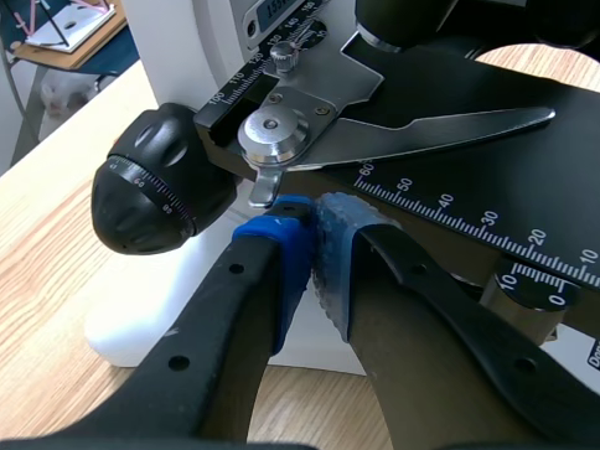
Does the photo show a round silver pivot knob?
yep

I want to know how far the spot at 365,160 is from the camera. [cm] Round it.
Roughly 12 cm.

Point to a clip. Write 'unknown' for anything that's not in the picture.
417,134

